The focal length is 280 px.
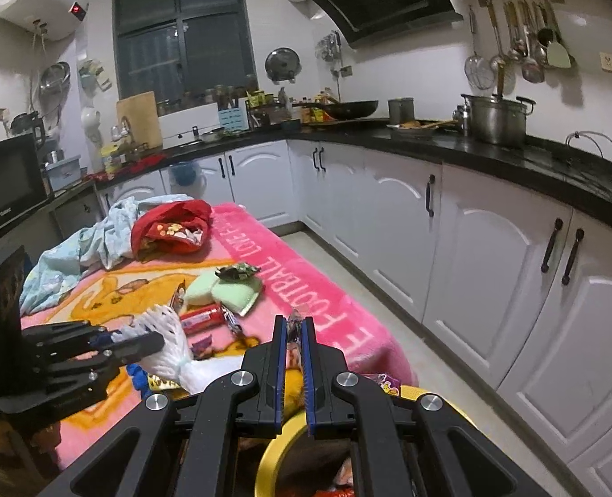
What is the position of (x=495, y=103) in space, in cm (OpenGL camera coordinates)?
(63.4, 48.5, -64.7)

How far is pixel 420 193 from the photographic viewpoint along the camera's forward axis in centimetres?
78.3

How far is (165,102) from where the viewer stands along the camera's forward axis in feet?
5.77

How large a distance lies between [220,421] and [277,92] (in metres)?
2.37

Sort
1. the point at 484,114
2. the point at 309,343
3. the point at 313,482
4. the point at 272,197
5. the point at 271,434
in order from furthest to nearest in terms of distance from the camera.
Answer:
the point at 272,197, the point at 484,114, the point at 313,482, the point at 309,343, the point at 271,434

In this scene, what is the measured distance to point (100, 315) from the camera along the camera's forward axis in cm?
42.5

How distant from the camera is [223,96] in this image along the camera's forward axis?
190.1 cm

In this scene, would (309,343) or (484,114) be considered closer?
(309,343)

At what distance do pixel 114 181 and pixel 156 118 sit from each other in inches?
27.88

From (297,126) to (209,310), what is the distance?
1.75m

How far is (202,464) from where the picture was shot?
4.4 centimetres

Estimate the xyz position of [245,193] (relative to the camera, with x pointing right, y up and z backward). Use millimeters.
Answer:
(-386, 358, -1704)

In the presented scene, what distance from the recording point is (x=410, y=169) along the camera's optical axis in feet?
2.58

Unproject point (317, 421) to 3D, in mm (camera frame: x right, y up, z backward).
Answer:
(4, -48, -65)

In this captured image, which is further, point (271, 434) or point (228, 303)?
point (228, 303)

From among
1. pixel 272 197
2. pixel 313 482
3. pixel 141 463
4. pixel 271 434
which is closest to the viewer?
pixel 141 463

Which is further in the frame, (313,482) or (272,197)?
(272,197)

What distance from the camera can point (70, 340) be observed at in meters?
0.15

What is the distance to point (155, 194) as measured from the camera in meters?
1.47

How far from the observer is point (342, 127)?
47.38 inches

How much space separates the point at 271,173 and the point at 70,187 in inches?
48.87

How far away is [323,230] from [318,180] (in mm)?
323

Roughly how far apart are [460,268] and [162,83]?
238.3 centimetres
